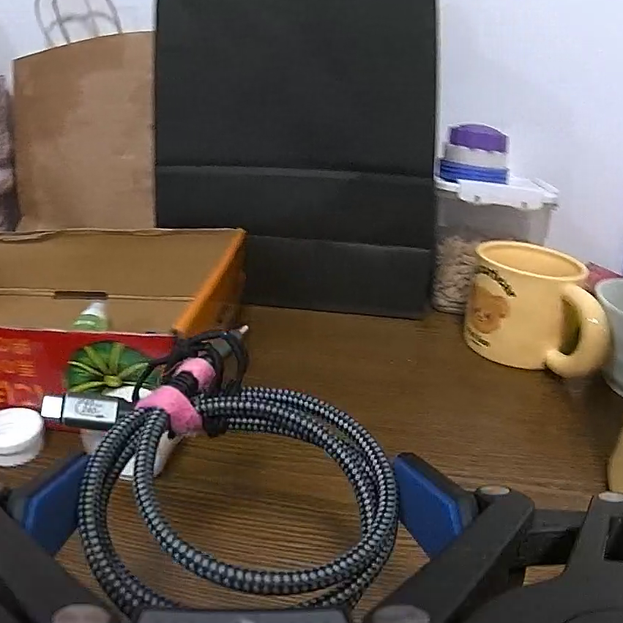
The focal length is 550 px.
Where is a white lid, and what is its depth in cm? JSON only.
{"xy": [12, 431], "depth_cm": 28.7}
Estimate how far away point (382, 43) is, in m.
0.391
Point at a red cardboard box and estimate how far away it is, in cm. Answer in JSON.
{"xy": [167, 282], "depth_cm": 50.9}
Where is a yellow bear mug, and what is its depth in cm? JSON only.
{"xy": [525, 296], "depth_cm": 36.1}
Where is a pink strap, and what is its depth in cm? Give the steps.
Position in the image: (183, 415)
Opposite edges: (151, 393), (201, 429)
Size in pixels = sqrt((201 - 151)^2 + (429 - 393)^2) = 62 px
Physical size: about 1.8 cm
Depth = focal length * physical size / size in pixels = 550 * 1.8 / 62 = 16.0 cm
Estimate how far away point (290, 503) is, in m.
0.263
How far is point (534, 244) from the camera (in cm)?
43.1
